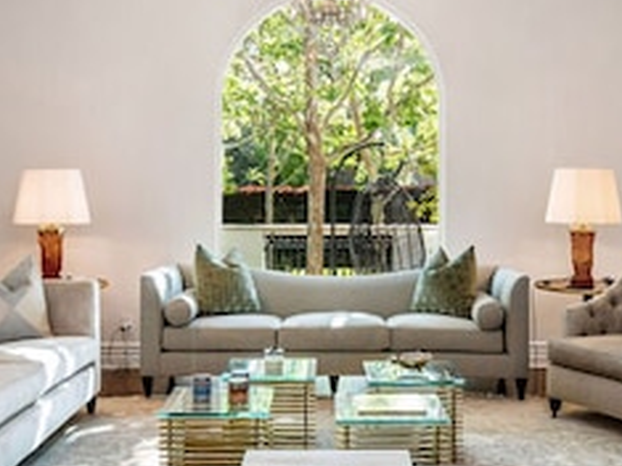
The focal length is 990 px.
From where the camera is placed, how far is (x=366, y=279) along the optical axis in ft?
21.6

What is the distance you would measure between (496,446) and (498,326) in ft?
3.80

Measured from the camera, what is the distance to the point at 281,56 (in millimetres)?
7298

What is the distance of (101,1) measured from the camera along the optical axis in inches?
270

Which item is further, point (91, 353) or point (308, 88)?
point (308, 88)

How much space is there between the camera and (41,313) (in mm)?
5450

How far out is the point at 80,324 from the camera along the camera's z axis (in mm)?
5547

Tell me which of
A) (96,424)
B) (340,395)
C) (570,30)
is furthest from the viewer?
(570,30)

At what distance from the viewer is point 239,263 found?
642cm

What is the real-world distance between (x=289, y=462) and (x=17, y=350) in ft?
7.22

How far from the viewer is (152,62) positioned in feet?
22.5

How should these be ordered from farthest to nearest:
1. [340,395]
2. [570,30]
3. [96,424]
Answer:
[570,30]
[96,424]
[340,395]

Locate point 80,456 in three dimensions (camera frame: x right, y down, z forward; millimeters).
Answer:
(-1072, 1038, 4716)

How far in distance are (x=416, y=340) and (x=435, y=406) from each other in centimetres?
156

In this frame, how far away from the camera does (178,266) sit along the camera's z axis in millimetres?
6540

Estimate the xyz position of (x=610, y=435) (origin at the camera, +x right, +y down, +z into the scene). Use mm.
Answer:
(1516, 1021, 5051)

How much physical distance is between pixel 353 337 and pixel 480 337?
2.45ft

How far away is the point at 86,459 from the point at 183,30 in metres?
3.28

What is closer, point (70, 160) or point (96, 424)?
point (96, 424)

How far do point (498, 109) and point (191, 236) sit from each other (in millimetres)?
2304

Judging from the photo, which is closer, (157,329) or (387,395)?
(387,395)

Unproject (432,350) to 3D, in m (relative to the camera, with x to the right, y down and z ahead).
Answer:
(0.72, 0.69, 5.85)

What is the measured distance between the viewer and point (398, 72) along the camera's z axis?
284 inches
